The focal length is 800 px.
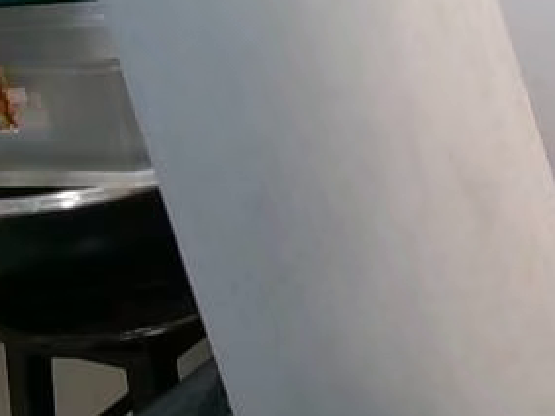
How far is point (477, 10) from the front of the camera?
0.199 feet

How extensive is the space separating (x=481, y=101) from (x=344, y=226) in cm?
1.4

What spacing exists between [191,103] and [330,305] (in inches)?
0.71

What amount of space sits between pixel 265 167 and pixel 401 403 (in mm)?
19

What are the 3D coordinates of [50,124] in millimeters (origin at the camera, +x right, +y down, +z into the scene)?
(-179, -65, 677)

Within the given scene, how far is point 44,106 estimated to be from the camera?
672mm

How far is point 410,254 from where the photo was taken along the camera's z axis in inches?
2.20

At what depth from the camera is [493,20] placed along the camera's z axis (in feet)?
0.204

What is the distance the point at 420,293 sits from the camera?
56 millimetres

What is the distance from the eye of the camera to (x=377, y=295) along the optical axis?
5.6 cm

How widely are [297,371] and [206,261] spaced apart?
0.036 feet

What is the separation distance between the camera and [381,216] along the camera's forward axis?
0.056 meters

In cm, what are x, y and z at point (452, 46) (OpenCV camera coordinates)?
(1.3, -1.2, 5.8)

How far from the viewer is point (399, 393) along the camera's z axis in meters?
0.056

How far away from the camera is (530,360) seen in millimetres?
57

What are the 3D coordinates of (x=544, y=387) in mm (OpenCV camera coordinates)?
(20, 14, 57)
